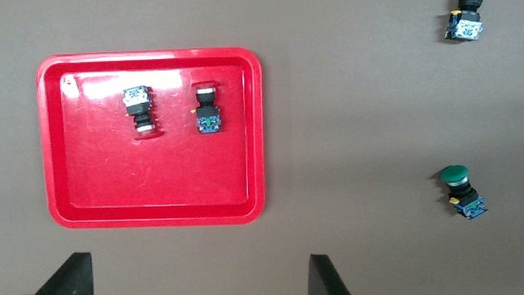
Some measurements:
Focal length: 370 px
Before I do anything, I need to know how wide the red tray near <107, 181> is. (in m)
About 0.336 metres.

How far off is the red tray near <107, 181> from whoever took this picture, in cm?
Approximately 58.6 centimetres.

